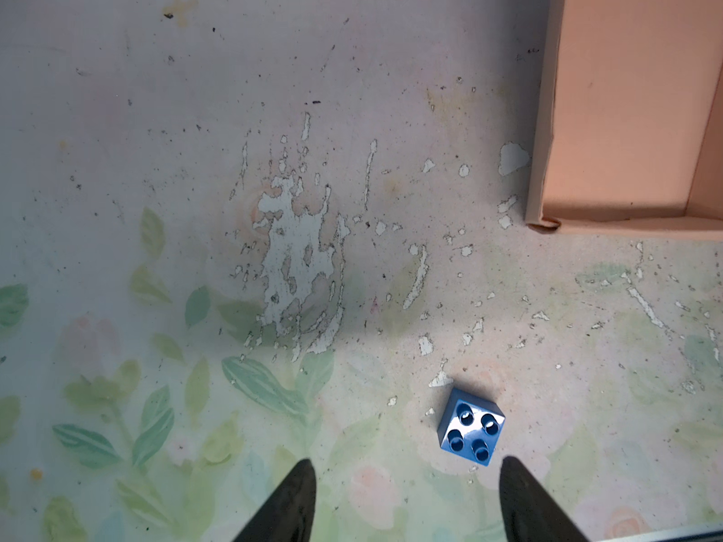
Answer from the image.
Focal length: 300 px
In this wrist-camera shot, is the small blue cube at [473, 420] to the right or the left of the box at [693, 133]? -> left
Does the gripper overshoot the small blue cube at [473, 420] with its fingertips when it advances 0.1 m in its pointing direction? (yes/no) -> yes
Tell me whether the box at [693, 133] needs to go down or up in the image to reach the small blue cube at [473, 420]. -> down
